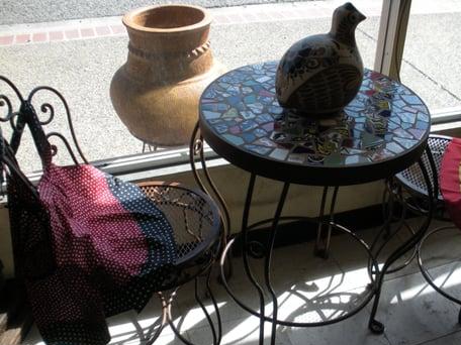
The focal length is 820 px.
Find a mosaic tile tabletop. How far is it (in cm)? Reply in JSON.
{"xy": [313, 138], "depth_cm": 212.8}
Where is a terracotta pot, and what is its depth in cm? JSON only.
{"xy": [164, 73], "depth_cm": 254.4}
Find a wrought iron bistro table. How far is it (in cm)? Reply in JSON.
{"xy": [312, 161], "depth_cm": 204.7}
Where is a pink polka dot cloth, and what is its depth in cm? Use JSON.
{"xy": [96, 254], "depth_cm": 209.6}
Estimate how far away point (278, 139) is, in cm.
211.9
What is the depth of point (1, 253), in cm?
261.6
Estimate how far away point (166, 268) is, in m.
2.144
